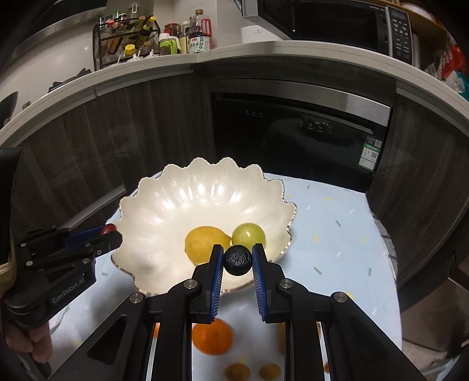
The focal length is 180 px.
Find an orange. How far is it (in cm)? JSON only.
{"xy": [212, 336], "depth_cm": 14.8}
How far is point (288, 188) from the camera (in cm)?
38.6
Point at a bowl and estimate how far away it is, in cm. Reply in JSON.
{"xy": [164, 205], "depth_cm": 32.8}
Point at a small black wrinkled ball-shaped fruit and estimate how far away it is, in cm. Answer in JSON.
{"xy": [238, 260], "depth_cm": 11.0}
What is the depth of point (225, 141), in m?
0.674
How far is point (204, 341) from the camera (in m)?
0.144
